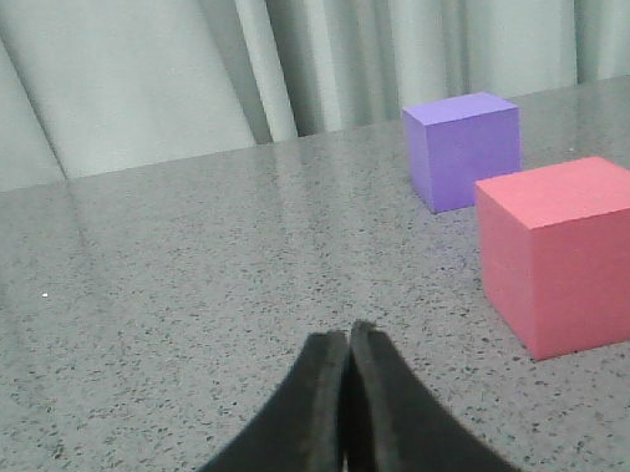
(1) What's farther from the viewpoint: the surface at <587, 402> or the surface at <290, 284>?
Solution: Of the pair the surface at <587, 402> and the surface at <290, 284>, the one farther out is the surface at <290, 284>.
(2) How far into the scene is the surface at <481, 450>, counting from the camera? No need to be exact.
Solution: The z-distance from the camera to the surface at <481, 450> is 3 inches.
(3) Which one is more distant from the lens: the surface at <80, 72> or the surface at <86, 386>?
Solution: Measured from the camera, the farther of the surface at <80, 72> and the surface at <86, 386> is the surface at <80, 72>.
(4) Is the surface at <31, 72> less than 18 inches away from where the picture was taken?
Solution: Nope.
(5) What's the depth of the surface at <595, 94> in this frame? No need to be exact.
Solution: The distance between the lens and the surface at <595, 94> is 23 inches.
